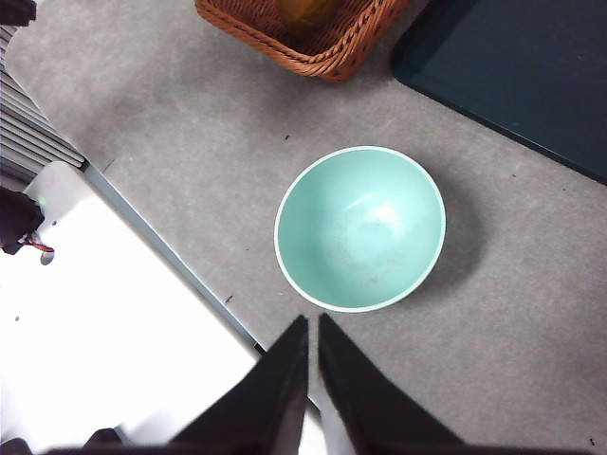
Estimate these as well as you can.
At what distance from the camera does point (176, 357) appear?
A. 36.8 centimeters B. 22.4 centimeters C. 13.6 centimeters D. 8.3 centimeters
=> A. 36.8 centimeters
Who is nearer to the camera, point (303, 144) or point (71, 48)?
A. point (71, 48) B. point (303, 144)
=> B. point (303, 144)
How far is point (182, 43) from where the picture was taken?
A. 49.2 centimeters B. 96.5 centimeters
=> A. 49.2 centimeters
